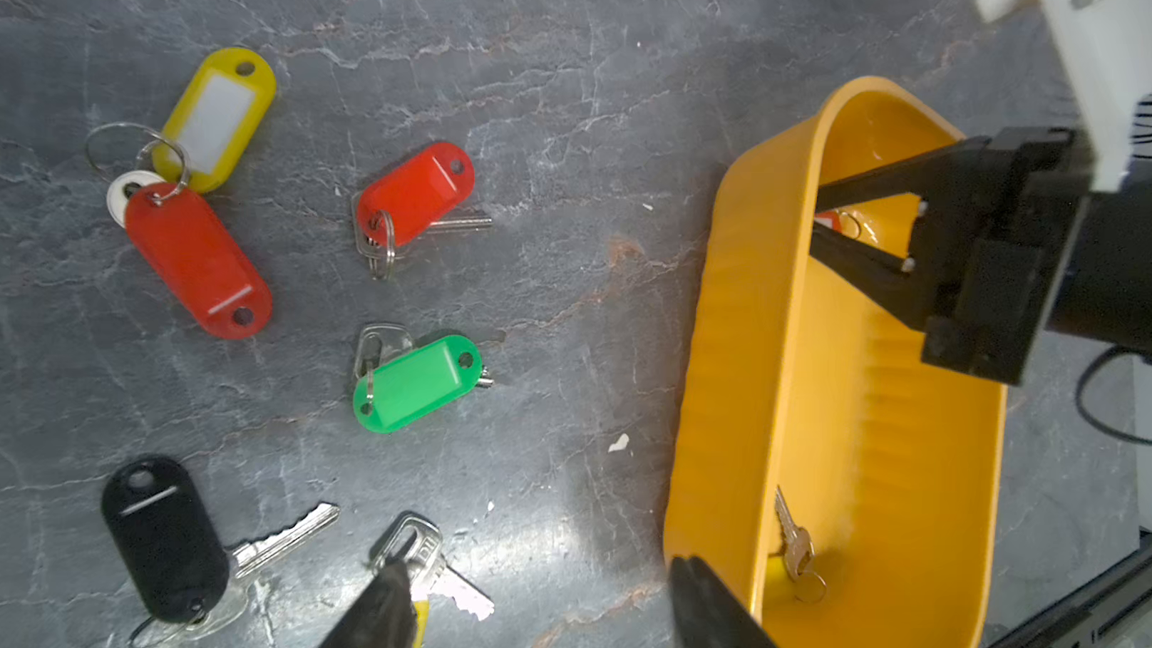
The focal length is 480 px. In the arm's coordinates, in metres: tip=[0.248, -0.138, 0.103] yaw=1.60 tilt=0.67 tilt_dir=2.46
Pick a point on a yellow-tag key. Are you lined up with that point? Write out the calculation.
Yellow-tag key: at (433, 564)
Spot straight below the gripper: (425, 455)
Gap right in the picture ≈ 0.003 m
Gap up in the picture ≈ -0.038 m
Picture right, in the arm's axes = (cos(yaw), sin(yaw)) = (cos(1.60), sin(1.60)) = (-0.029, 1.000)
Picture up, in the arm's axes = (-sin(yaw), cos(yaw)) = (-1.000, -0.029)
Move = gap right × picture right + gap up × picture up = 0.003 × (-0.029, 1.000) + (-0.038) × (-1.000, -0.029) = (0.038, 0.004) m
Goal = tip + move = (0.248, -0.138) + (0.038, 0.004) = (0.286, -0.134) m
Distance to move = √(0.038² + 0.004²) = 0.038 m
Lined up (within 0.02 m)? 0.038 ≥ 0.02, so no
